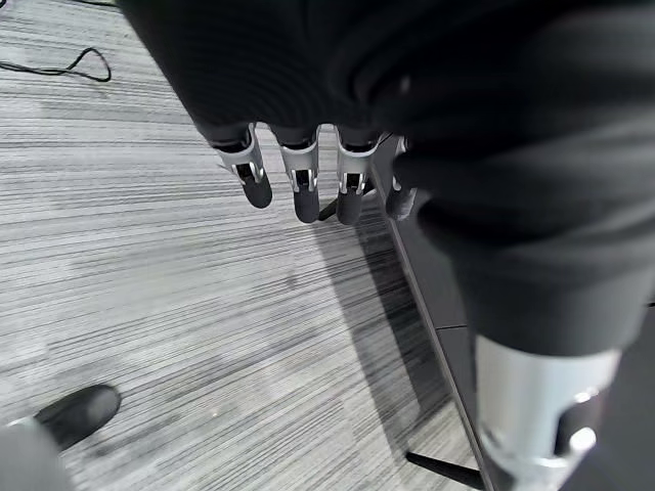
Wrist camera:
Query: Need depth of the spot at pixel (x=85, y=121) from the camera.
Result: About 0.571 metres
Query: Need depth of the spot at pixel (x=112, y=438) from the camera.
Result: About 0.505 metres
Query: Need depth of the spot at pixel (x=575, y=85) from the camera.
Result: About 0.045 metres
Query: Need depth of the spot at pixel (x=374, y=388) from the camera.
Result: About 0.814 metres
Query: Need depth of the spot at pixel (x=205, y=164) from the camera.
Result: About 0.673 metres
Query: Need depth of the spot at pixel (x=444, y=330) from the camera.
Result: About 0.604 metres
